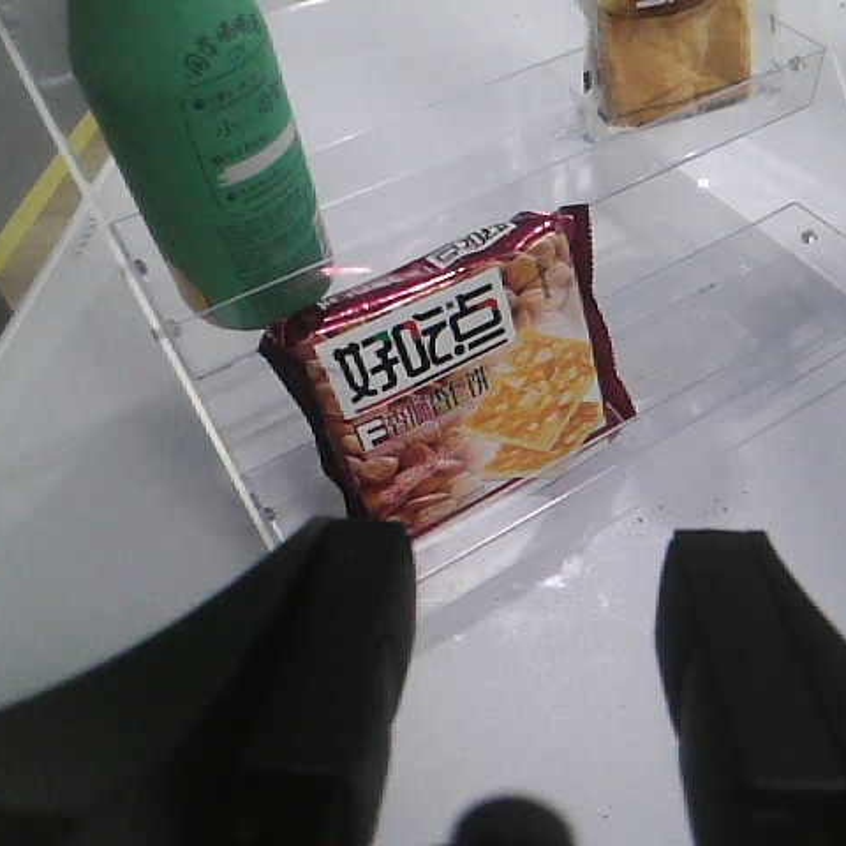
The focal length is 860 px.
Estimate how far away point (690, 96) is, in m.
0.427
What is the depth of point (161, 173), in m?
0.305
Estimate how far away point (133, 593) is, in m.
0.403
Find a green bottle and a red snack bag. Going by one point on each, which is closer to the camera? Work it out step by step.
Green bottle: at (178, 78), depth ≈ 28.2 cm
Red snack bag: at (448, 379), depth ≈ 35.7 cm
Comparison: 28.2 < 35.7
Closer to the camera: green bottle
